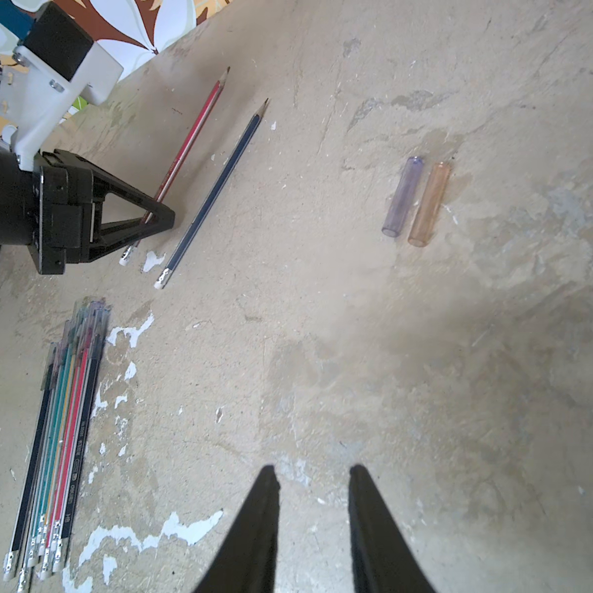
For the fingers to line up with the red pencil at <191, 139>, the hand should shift 123 mm left.
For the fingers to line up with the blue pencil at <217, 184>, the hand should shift 85 mm left.
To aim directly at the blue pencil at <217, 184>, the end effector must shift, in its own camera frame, up.
